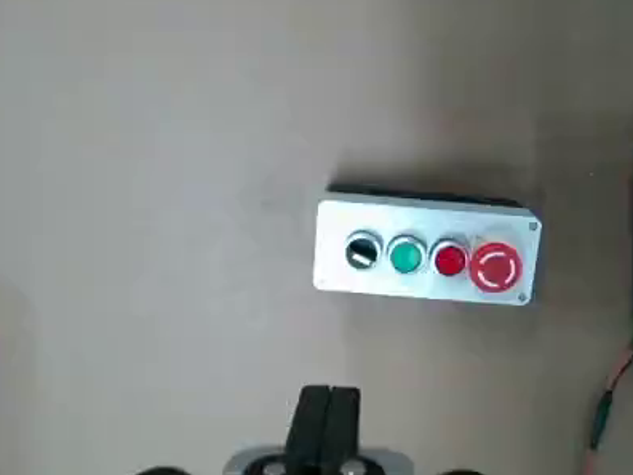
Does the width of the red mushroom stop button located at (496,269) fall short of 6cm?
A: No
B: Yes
B
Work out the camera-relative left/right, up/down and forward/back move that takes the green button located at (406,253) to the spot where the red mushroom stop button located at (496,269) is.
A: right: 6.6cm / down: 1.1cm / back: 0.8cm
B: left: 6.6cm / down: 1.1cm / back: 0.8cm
A
